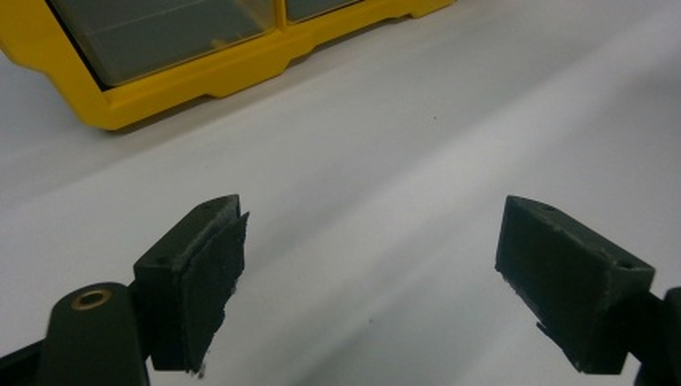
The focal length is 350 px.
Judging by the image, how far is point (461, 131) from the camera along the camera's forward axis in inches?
9.64

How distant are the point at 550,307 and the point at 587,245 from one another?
0.058ft

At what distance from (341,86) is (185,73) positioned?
4.28 inches

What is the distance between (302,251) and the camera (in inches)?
7.45

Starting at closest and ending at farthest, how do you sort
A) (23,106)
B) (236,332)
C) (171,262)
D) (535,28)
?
(171,262) → (236,332) → (23,106) → (535,28)

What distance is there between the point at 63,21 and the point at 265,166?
122 mm

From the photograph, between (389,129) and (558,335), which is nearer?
(558,335)

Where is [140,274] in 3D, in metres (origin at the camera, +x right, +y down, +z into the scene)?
(-0.037, 0.015, 0.064)

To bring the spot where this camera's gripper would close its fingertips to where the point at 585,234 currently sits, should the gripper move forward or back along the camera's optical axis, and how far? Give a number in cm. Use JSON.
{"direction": "back", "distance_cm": 3.8}

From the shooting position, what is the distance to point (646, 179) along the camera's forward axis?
8.97 inches

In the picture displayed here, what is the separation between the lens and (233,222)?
8.6cm

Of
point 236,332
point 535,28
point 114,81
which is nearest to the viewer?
point 236,332

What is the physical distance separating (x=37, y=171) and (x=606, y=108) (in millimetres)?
394

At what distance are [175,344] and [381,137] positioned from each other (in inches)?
7.61

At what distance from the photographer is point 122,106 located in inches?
8.17

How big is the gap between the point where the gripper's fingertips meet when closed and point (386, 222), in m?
0.090

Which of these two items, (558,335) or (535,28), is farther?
(535,28)

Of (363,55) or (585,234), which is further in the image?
(363,55)

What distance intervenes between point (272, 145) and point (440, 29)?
0.653 ft

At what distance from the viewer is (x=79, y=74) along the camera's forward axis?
182 mm

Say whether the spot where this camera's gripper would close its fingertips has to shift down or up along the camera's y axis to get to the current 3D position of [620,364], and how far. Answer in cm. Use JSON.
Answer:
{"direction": "down", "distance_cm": 2.7}

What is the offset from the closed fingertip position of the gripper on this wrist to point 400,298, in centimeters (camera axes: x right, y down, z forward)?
(2.1, 4.6, 6.4)

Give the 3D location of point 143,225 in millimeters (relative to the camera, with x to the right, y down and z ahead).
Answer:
(-109, 18, 192)

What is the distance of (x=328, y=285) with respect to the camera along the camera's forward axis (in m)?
0.179

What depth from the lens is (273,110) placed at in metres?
0.247

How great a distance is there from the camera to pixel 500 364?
0.161 m

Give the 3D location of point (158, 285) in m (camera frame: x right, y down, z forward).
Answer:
(-0.034, 0.017, 0.064)
